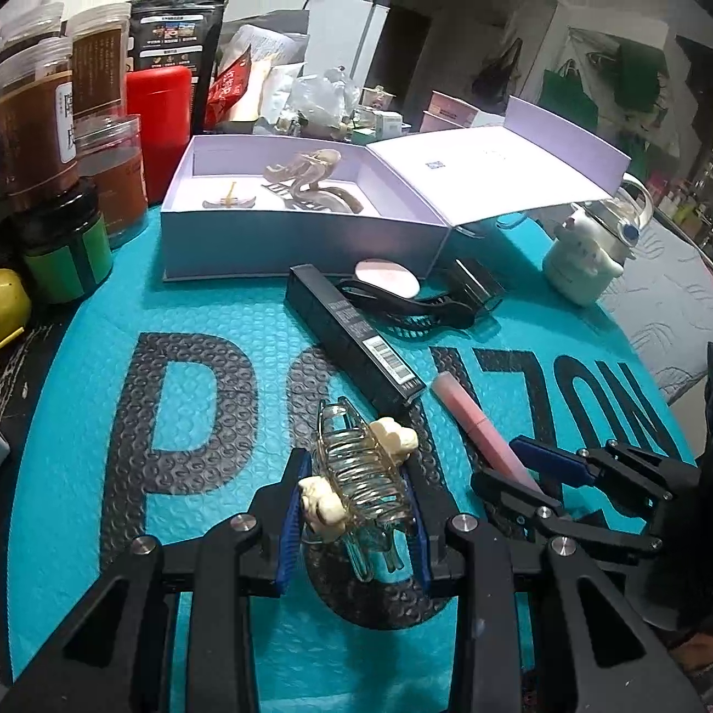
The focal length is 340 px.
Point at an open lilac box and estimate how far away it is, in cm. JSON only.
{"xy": [297, 242], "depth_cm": 22.7}
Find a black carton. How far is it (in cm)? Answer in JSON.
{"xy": [352, 335], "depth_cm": 19.0}
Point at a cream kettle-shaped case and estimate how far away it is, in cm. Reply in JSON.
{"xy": [588, 258], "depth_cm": 30.7}
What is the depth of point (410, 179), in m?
0.300
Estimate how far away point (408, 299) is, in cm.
22.1
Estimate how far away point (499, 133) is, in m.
0.354
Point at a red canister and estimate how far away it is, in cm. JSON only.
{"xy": [157, 121], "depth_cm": 21.6}
